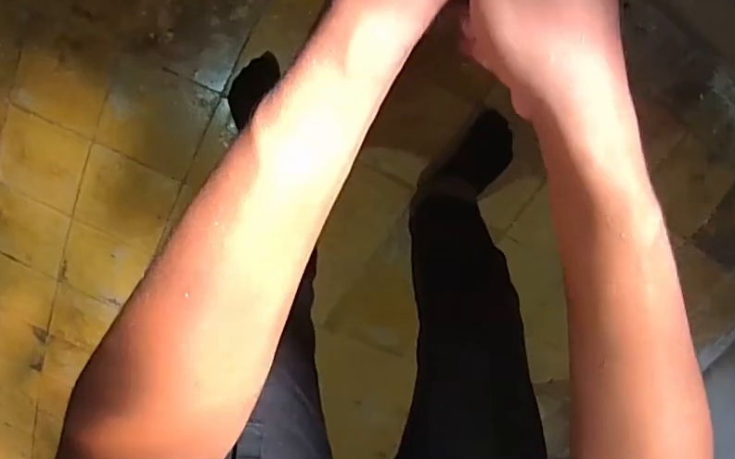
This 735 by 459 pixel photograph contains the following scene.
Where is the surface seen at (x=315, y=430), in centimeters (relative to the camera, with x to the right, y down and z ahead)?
(-5.4, 21.7, 58.8)

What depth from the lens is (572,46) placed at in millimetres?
188

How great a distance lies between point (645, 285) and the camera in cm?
22.0

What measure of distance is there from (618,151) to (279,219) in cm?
13.5

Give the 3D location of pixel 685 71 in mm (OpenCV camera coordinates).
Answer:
(599, -294, 922)

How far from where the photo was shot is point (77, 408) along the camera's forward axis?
23.1 cm

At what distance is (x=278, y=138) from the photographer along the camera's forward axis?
216mm

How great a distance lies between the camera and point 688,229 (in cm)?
112.4

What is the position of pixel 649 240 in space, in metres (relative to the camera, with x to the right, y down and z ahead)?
(0.115, 0.005, 0.212)

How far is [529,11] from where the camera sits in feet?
0.609

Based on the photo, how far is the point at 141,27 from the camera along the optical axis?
881mm

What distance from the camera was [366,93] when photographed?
0.717 feet

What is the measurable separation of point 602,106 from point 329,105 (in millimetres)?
103

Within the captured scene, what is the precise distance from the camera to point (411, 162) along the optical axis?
108.8cm
